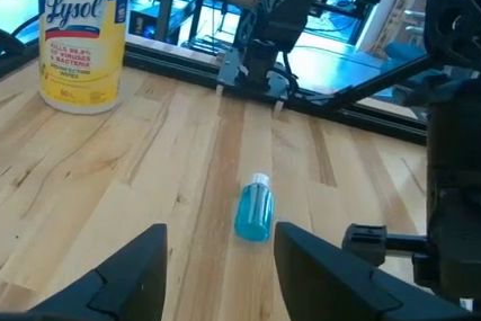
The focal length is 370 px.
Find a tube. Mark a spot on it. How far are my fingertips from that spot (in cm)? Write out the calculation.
Where the fingertips would meet: pixel (225, 237), depth ≈ 11.0 cm
Tube: pixel (255, 206), depth ≈ 37.1 cm
Forward = object depth − fingertip depth = 37.1 − 11.0 = 26.1 cm
Right of the fingertips ≈ 5.4 cm
Down from the fingertips ≈ 1.5 cm
Total distance = √(forward² + right² + down²) = √(26.1² + 5.4² + 1.5²) = 26.7 cm
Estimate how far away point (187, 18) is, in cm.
267.8
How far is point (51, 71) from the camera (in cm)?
45.7
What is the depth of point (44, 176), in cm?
37.0
